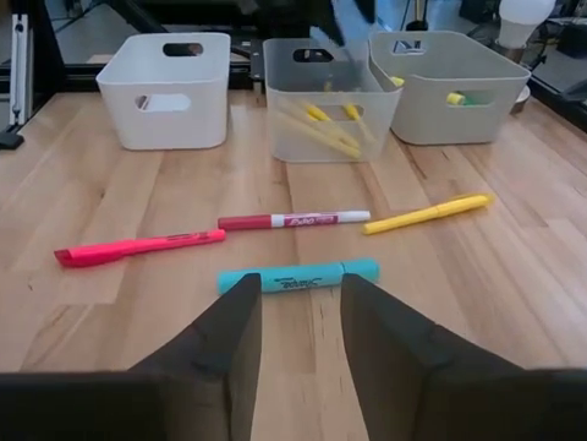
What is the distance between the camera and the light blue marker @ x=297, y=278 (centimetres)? Approx. 28.8cm.
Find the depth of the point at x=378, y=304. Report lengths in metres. Approx. 0.086m.
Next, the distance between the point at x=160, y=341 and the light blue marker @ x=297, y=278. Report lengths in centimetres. Approx. 10.3cm.
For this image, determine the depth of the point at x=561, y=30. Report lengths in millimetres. Approx. 3463mm.
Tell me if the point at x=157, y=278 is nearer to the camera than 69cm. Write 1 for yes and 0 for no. 1
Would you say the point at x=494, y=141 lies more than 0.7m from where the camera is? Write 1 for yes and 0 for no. 0
